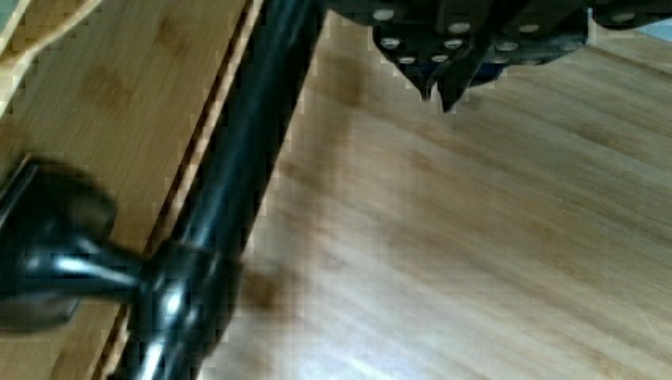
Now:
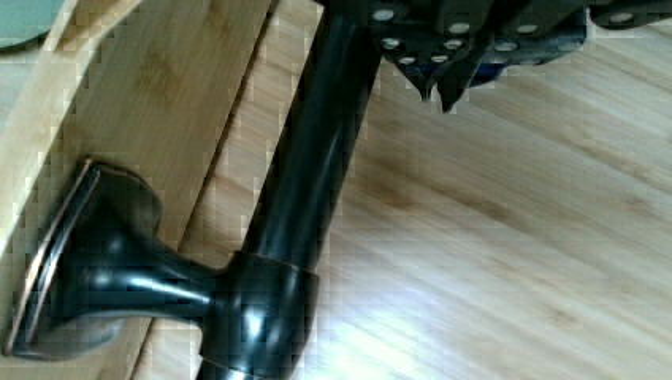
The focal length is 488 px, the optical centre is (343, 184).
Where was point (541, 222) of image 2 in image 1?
[321, 172]
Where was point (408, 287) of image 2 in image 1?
hidden
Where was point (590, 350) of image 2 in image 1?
[350, 286]
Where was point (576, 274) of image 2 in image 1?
[346, 218]
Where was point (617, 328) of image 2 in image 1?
[378, 267]
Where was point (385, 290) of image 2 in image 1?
hidden
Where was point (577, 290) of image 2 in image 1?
[345, 232]
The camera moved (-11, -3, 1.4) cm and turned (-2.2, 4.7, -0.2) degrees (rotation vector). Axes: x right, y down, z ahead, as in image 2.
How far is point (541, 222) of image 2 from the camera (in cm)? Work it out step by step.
In image 1: (321, 172)
Lens distortion: small
Corrected for the turn = (321, 172) rotated by (2.2, -4.7, 0.2) degrees = (281, 153)
Shift in x = 281 − 541 = -260 px
Pixels from centre = 281 − 343 = -62 px
Depth = (focal length × move right − pixels from centre × move ahead) / shift = (488 × (-11) − (-62) × 1.4) / (-260) = (-5368 − (-86.8)) / (-260) = -5281.2 / (-260) = 20.3 cm
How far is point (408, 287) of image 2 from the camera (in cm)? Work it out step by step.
In image 1: hidden, so can't triangulate
Depth by eye ≈ 20.0 cm
